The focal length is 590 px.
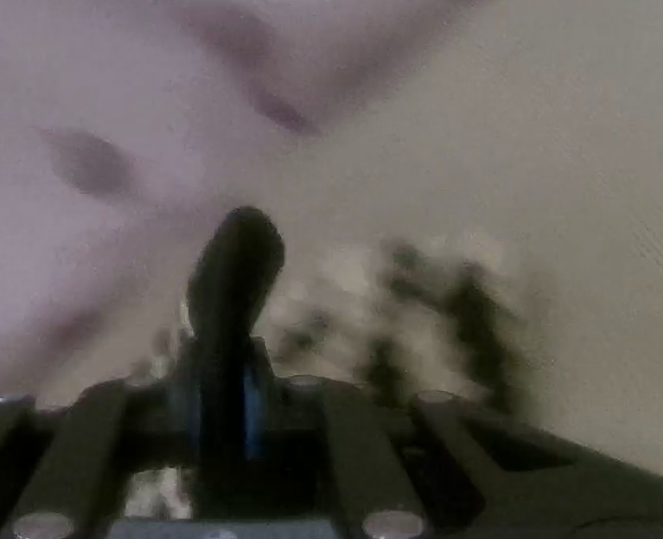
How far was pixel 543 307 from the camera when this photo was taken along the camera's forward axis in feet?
0.611

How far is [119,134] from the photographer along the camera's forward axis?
40.6cm

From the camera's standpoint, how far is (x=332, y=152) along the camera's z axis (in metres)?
0.357

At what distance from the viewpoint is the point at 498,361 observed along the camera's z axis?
18.5 cm

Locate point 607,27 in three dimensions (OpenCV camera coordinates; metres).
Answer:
(0.129, -0.102, 0.233)

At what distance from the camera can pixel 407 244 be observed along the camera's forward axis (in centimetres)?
25.5

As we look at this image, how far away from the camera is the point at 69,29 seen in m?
0.348

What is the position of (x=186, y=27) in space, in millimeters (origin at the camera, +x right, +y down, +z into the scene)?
(-85, -146, 333)

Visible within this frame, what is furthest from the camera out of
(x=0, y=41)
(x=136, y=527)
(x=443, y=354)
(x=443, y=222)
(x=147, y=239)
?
(x=147, y=239)

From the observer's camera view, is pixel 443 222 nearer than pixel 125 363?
Yes

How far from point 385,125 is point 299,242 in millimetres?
82

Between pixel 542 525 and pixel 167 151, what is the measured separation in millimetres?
403

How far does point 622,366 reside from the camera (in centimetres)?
15.4

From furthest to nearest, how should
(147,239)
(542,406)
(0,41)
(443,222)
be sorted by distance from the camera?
(147,239) → (0,41) → (443,222) → (542,406)

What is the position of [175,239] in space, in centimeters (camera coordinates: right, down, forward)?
(-12.3, -2.3, 46.4)

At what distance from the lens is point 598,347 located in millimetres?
163

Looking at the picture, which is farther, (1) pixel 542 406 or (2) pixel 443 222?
(2) pixel 443 222

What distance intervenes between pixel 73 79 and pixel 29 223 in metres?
0.135

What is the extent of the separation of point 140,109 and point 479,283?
0.939 ft

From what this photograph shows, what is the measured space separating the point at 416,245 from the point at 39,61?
291mm

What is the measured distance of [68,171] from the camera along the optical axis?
419 mm

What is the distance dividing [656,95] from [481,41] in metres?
0.133
